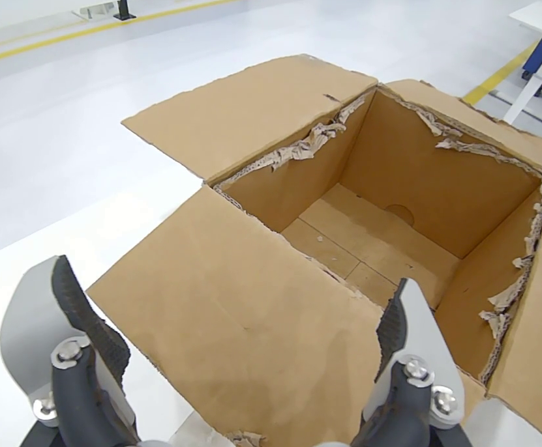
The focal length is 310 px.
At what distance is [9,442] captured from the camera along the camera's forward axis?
220 mm

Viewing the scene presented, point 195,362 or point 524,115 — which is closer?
point 195,362

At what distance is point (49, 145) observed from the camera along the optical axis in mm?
1489

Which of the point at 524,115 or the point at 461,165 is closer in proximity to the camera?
the point at 461,165

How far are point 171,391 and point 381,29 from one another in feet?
11.920

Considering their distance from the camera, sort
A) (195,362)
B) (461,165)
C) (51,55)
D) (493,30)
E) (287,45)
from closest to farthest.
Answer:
(195,362), (461,165), (51,55), (287,45), (493,30)

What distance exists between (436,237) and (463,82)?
2.743 metres

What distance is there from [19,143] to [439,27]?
152.60 inches

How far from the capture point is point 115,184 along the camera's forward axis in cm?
138.7

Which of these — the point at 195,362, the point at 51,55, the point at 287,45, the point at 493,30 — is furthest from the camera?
the point at 493,30

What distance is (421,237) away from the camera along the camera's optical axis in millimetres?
487

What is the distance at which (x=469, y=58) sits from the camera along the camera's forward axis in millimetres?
3001

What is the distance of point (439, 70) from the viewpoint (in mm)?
2727

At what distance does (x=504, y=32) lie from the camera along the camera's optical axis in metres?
3.705

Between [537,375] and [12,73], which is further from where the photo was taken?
[12,73]

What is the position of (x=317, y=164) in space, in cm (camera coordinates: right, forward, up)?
(5.7, 41.1, 7.2)

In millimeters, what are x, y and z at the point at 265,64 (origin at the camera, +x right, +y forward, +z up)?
(-8, 428, 203)

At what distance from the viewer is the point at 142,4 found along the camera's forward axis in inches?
114.32

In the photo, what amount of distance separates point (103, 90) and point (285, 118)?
1981mm

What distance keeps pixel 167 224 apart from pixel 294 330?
0.391ft

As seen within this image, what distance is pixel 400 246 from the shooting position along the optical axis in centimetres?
46.7

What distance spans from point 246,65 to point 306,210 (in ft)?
7.038

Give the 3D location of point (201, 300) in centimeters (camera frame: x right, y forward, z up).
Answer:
(-4.4, 19.5, -5.0)
